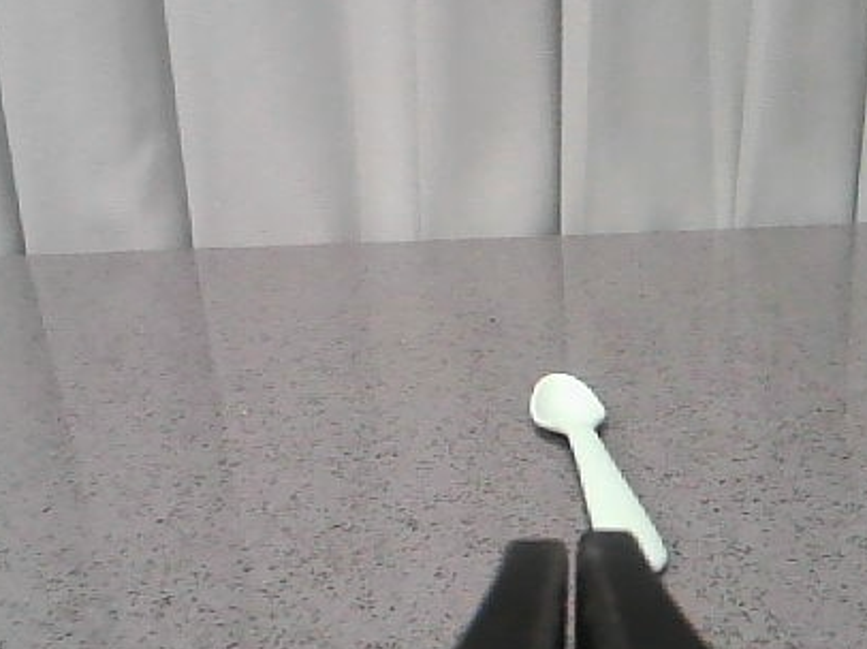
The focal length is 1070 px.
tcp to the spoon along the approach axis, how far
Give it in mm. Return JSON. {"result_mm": 327}
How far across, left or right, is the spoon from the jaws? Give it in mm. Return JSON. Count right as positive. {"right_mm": 7}
